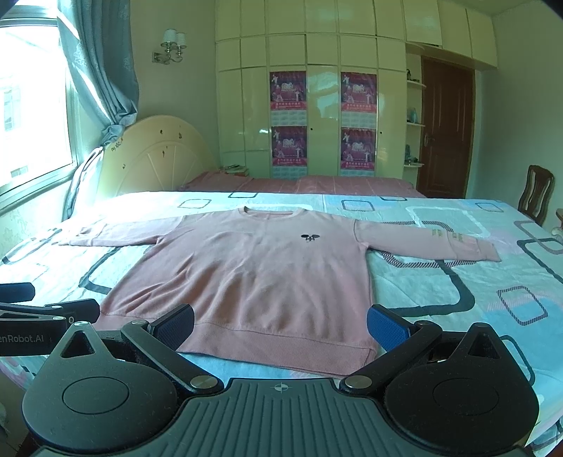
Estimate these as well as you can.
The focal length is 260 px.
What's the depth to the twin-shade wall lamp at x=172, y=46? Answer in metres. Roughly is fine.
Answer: 1.40 m
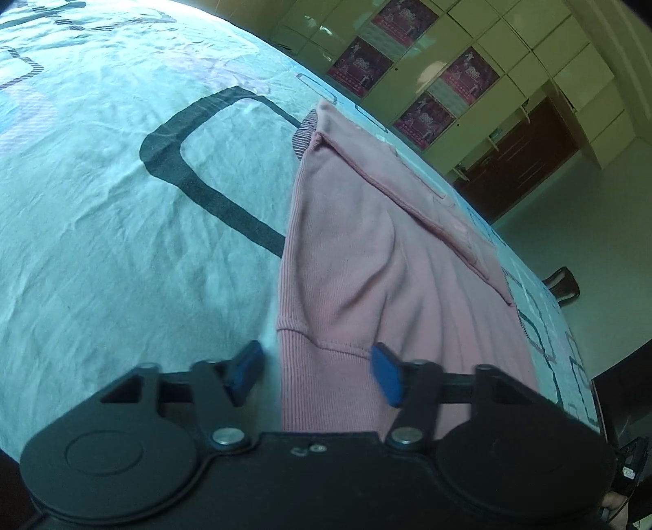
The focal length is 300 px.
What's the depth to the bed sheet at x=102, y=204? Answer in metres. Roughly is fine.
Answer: 0.13 m
